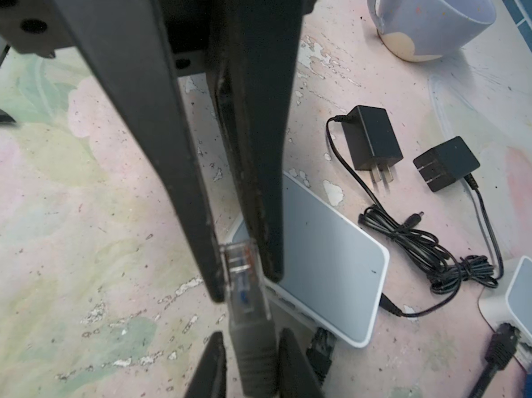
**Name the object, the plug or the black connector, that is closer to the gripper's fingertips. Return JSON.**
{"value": "plug"}

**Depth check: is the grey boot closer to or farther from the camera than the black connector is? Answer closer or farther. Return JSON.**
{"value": "closer"}

